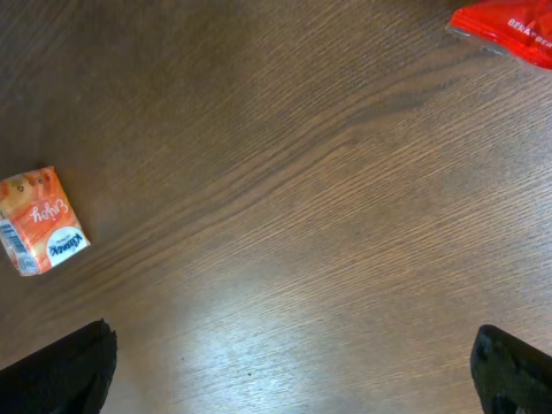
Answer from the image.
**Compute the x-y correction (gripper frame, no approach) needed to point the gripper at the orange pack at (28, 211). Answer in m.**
0.203m to the left and 0.050m down.

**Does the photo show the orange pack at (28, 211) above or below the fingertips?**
Above.

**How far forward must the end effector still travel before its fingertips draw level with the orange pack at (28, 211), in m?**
Roughly 0.182m.

